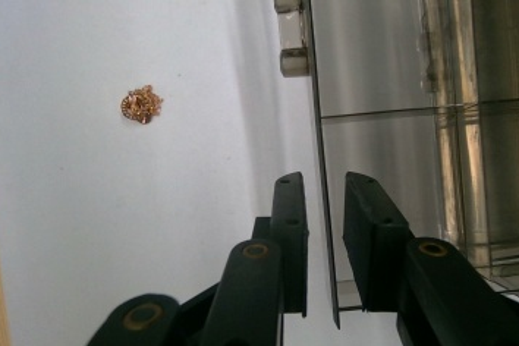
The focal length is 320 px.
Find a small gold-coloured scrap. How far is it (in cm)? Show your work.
Pixel: (141, 104)
Edge pixels: (126, 116), (154, 94)
Apparent span = sqrt((154 - 126)**2 + (116 - 94)**2) = 36 px
True span ~ 1.8 cm
Distance from the camera = focal length * true span / apparent span = 320 * 1.8 / 36 = 16.0 cm
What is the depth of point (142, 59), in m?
0.164
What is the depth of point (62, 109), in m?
0.162
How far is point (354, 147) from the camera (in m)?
0.176
